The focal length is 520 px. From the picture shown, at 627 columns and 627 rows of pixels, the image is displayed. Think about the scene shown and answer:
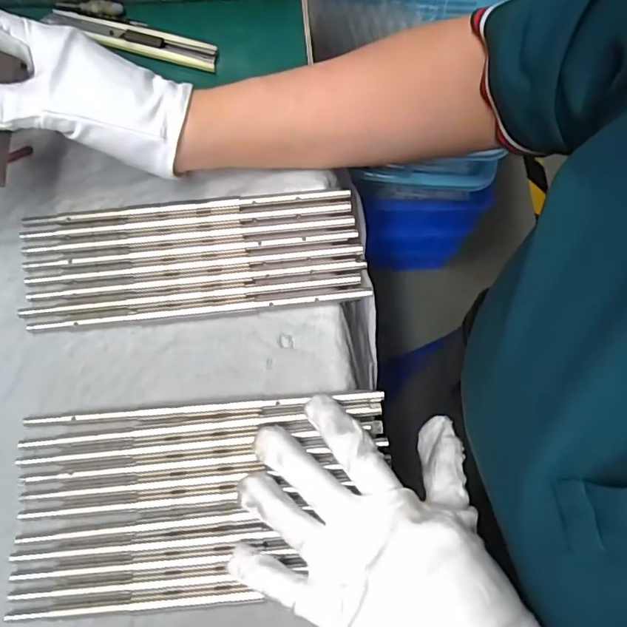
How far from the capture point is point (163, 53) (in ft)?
1.20

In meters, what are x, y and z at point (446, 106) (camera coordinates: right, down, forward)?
(0.081, -0.126, 0.317)

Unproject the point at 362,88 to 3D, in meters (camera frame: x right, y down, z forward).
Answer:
(0.029, -0.135, 0.313)

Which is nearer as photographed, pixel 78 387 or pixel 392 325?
pixel 78 387

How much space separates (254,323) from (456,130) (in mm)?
177

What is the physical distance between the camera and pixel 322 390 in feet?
1.05

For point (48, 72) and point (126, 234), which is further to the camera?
point (126, 234)

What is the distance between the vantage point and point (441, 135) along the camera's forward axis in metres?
0.33

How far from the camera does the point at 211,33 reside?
0.41 meters

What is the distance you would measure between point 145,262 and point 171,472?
13.0 cm

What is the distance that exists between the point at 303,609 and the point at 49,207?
0.29m

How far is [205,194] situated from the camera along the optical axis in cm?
34.6

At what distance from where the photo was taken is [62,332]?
328mm

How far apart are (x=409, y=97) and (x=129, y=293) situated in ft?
0.69

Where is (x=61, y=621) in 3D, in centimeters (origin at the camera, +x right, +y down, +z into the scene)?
(-13.9, 16.9, 28.7)

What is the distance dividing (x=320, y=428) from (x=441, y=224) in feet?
2.06

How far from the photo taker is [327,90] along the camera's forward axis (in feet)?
1.02

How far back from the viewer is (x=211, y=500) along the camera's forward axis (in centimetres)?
30.0

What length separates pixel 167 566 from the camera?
0.29m

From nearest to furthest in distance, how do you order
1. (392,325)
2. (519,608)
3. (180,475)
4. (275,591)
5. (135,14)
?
(519,608), (275,591), (180,475), (135,14), (392,325)

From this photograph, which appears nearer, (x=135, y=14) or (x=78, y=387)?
(x=78, y=387)

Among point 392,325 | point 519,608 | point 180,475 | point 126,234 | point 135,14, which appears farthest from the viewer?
point 392,325
